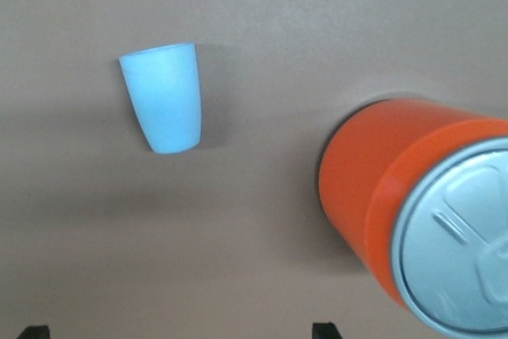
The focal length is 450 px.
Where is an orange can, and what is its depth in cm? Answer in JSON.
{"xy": [452, 200], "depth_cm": 31.9}
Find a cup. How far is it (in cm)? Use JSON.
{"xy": [161, 75], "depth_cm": 42.1}
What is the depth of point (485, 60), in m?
0.48
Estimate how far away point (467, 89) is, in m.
0.49
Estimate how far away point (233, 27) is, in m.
0.48
